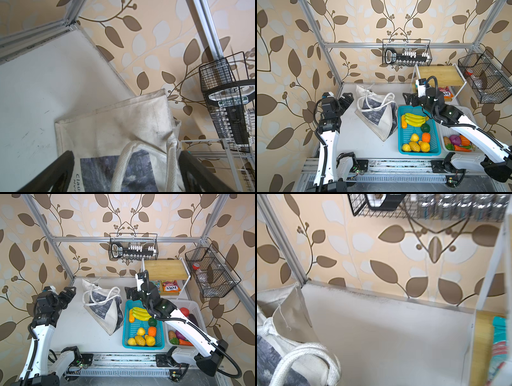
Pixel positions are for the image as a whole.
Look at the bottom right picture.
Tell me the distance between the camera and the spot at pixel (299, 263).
about 814 mm

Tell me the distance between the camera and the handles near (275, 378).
about 214 mm

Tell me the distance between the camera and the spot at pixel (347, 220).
about 586 mm

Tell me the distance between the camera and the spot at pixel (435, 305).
about 639 mm

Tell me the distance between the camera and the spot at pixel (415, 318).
about 596 mm

